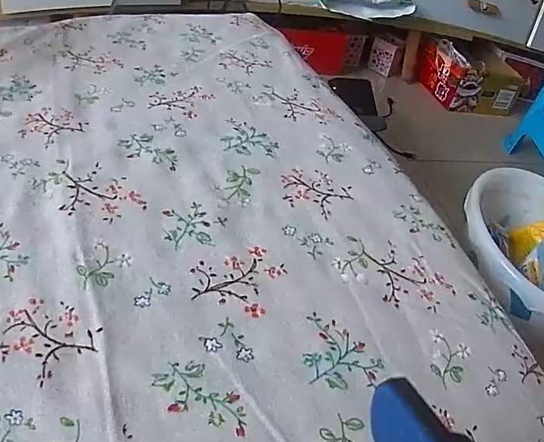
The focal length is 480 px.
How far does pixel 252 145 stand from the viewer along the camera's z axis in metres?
0.389

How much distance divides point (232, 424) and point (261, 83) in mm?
338

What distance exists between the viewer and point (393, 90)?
1.258m

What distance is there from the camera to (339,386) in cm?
25.0

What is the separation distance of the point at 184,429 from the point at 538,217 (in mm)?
470

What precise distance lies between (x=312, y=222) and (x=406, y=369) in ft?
0.399

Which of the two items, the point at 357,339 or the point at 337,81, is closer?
the point at 357,339

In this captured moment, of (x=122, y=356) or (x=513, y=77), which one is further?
(x=513, y=77)

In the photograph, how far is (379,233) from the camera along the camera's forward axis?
344mm

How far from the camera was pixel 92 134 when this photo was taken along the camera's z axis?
363 millimetres

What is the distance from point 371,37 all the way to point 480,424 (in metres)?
1.201

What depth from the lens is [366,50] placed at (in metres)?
1.290

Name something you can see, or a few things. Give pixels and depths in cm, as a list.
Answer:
- floral tablecloth (61, 226): 28.8 cm

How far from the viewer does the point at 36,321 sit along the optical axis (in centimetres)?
23.7

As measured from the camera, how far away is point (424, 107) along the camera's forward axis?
122.5cm

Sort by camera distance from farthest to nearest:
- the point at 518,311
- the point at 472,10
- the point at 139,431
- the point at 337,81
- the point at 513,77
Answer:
the point at 513,77 → the point at 472,10 → the point at 337,81 → the point at 518,311 → the point at 139,431

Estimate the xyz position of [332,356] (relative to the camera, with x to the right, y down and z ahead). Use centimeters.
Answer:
(3.6, 7.5, 26.3)

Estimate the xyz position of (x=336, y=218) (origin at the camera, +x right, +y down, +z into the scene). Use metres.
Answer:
(0.047, -0.002, 0.347)
